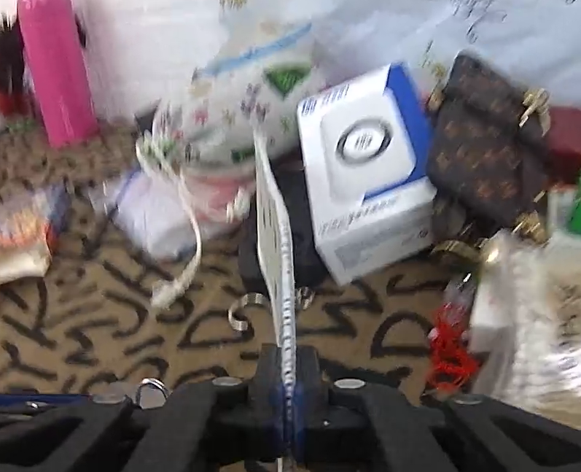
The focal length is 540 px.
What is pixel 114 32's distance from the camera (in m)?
0.563

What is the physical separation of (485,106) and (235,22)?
0.278 meters

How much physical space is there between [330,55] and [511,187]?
244mm

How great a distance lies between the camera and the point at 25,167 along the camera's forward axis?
1.766 ft

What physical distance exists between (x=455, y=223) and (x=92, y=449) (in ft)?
0.627

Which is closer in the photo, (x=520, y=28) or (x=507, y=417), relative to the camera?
(x=507, y=417)

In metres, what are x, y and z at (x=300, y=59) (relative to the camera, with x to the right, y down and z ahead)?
(0.007, -0.122, 0.363)

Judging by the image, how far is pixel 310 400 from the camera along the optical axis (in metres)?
0.099

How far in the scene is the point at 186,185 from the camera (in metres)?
0.336

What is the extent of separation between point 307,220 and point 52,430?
0.232m

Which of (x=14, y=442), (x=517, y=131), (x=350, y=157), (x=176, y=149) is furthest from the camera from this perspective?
(x=176, y=149)

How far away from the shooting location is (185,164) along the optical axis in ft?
1.105

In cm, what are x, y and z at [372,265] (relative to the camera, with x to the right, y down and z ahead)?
(4.3, 1.6, 28.2)

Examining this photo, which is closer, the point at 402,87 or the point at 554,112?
the point at 402,87

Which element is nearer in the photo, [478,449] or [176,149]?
[478,449]

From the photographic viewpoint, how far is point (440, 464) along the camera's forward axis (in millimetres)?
68

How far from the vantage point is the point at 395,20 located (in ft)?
1.269

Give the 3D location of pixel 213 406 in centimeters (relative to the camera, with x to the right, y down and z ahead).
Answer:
(-1.3, 3.0, 9.0)

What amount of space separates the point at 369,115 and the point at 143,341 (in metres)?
0.180

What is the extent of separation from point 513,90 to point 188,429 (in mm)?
300

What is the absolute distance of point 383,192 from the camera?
0.270m

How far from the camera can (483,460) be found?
0.070m

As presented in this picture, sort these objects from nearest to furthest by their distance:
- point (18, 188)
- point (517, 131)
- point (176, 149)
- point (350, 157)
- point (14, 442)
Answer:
point (14, 442) → point (517, 131) → point (350, 157) → point (176, 149) → point (18, 188)
